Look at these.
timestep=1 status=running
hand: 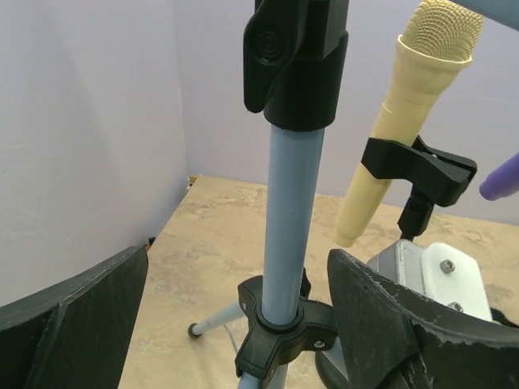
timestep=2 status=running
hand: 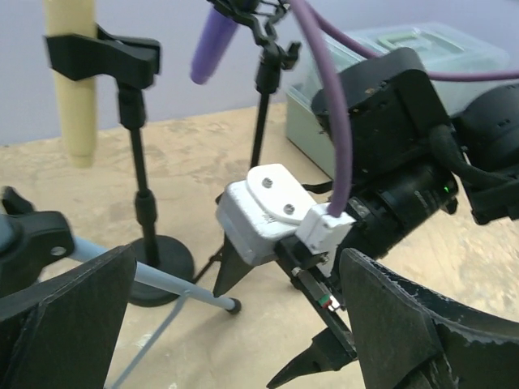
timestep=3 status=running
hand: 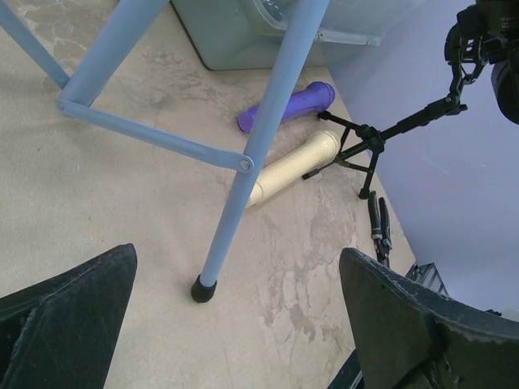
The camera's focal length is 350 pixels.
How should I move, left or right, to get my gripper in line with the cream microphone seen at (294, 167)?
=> right
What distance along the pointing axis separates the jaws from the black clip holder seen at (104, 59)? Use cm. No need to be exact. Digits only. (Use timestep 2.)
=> 18
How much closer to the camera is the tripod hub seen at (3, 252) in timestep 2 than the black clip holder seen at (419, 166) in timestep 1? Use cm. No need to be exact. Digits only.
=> 11
